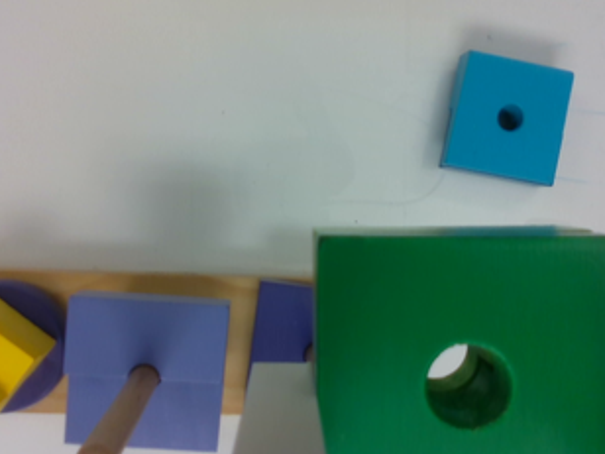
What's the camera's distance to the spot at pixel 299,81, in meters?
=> Roughly 0.386m.
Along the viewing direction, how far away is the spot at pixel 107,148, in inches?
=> Its depth is about 14.9in.
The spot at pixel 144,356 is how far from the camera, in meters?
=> 0.296m.
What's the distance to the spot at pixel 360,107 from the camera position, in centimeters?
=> The spot at pixel 360,107 sits about 38.9cm away.
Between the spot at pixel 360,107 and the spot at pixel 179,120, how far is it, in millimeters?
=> I'd say 116mm.
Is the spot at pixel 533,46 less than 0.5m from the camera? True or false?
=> True
